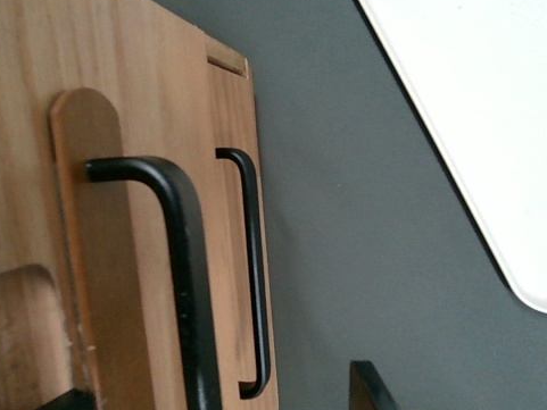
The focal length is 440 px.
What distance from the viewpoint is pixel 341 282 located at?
0.402m

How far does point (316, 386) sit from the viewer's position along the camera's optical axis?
0.425 m

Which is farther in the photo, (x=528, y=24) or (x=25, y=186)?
(x=528, y=24)

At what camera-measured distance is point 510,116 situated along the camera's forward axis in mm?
344

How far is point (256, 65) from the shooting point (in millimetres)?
394

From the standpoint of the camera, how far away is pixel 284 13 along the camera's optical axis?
0.380 metres

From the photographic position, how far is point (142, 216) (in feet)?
0.588

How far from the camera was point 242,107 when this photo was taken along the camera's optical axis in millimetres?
353

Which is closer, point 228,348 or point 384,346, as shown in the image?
point 228,348

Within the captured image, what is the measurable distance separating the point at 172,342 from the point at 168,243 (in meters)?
0.075

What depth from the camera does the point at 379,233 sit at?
0.386 m

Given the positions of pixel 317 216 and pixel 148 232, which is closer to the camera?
pixel 148 232

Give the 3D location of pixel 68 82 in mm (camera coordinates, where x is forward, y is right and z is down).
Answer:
(147, -70, -42)

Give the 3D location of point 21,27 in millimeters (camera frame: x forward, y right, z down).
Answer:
(129, -77, -54)

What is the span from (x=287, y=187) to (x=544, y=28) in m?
0.225

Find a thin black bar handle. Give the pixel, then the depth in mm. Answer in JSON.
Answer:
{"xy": [188, 287], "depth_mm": 133}

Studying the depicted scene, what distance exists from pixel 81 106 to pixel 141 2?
3.29 inches

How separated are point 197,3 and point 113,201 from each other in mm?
302
